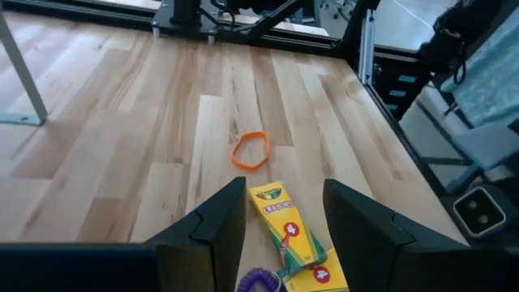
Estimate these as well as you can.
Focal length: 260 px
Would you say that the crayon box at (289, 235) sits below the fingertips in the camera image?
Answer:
yes
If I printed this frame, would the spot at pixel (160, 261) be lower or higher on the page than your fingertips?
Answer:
lower
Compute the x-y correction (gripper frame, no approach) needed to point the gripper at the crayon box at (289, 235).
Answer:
1.6 centimetres to the right, 10.3 centimetres down
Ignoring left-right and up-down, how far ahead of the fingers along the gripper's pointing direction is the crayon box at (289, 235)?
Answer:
10.3 centimetres
